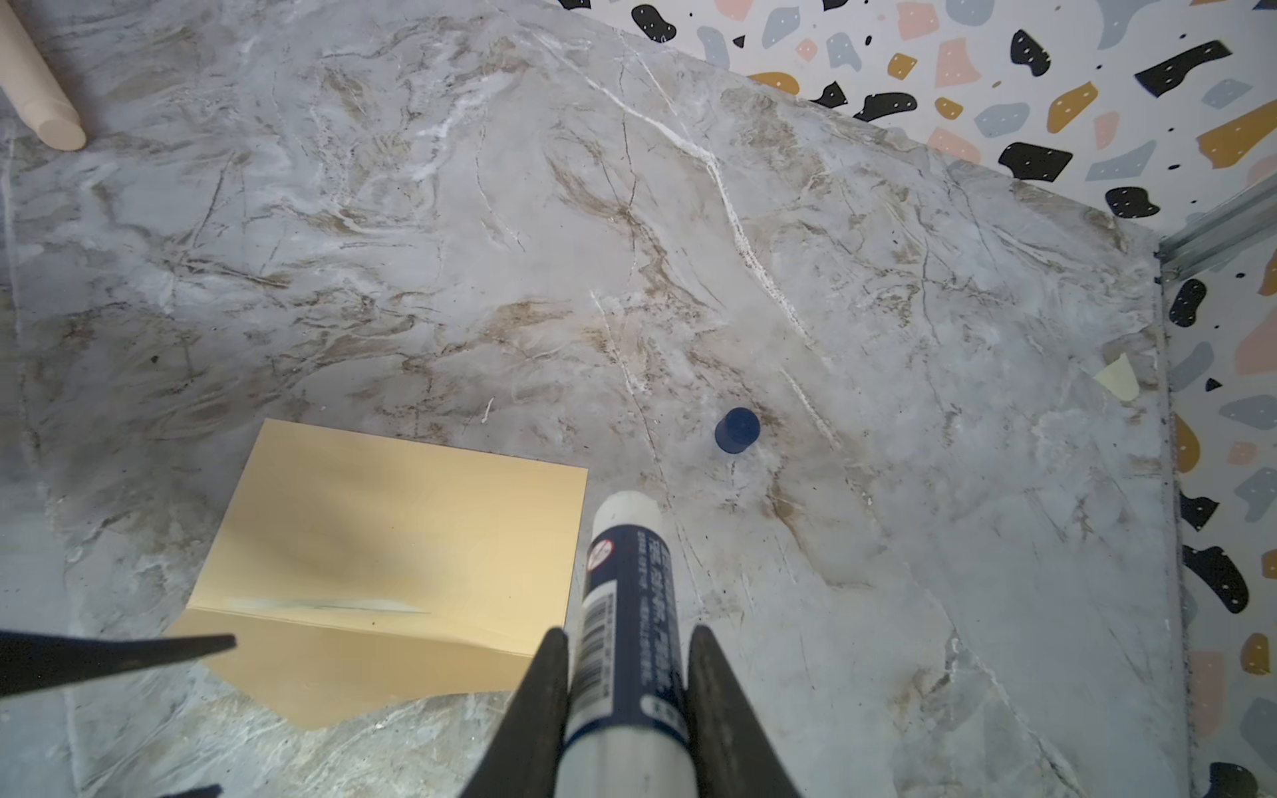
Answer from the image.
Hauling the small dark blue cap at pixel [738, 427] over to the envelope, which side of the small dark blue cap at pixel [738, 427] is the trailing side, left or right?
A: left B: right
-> B: right
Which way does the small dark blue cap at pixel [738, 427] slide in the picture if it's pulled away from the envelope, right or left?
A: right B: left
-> A: right
